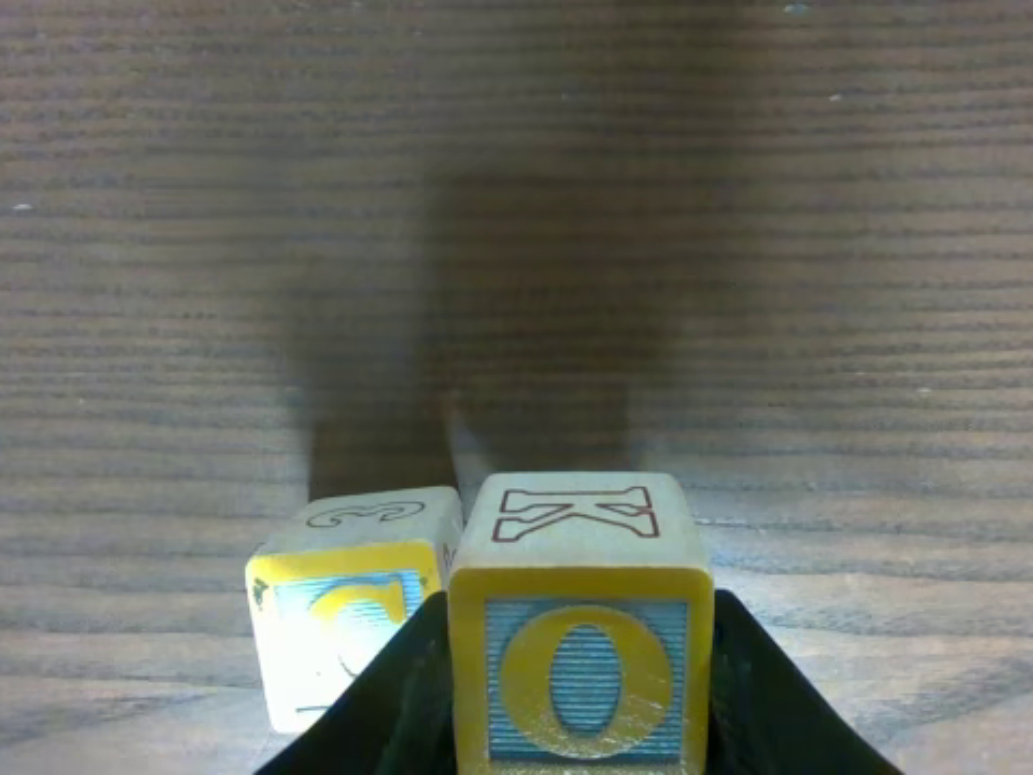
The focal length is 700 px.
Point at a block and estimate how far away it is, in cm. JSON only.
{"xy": [577, 588], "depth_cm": 7.6}
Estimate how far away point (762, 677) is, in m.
0.071
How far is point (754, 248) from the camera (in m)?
0.131
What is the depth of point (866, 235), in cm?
13.2
